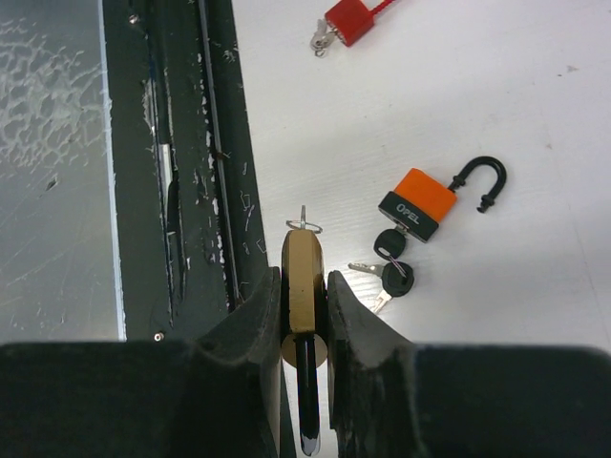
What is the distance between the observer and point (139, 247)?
0.376 meters

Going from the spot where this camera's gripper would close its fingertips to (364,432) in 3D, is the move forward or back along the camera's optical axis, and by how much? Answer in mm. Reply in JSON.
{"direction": "back", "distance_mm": 90}

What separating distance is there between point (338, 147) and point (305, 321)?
23.4 cm

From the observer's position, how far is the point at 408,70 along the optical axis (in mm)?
316

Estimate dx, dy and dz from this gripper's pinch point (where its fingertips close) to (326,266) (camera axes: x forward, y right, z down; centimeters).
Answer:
(16.8, 1.6, 1.0)

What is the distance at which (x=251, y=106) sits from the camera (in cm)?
36.1

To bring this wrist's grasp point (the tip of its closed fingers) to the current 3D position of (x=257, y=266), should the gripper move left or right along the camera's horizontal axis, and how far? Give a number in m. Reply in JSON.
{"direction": "left", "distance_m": 0.048}

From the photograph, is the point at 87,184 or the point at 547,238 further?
the point at 87,184

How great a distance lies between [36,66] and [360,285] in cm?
48.6

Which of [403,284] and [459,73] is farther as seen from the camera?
[459,73]

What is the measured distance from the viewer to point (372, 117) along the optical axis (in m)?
0.320

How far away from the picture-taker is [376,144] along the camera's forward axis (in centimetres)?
31.6

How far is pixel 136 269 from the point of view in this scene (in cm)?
37.4

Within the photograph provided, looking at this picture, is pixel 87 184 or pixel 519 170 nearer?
pixel 519 170

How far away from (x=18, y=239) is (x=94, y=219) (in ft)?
0.383

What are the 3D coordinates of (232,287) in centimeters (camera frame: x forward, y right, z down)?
(35.0, -7.2, 5.1)

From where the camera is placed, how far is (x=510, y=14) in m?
0.295

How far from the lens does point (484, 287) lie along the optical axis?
0.906ft

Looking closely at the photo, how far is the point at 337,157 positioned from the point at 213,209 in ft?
0.419

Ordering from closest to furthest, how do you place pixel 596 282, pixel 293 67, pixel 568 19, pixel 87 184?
1. pixel 596 282
2. pixel 568 19
3. pixel 293 67
4. pixel 87 184

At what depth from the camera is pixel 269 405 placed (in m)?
0.071

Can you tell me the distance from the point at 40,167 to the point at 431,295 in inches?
18.03

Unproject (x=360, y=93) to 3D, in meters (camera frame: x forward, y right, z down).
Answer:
(0.327, 0.045, -0.122)

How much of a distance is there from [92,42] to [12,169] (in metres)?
0.183

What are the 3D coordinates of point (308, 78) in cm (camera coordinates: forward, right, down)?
(34.5, 0.0, -14.3)

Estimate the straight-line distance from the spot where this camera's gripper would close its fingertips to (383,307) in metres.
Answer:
0.165

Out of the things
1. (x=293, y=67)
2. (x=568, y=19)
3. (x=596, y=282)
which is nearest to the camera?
(x=596, y=282)
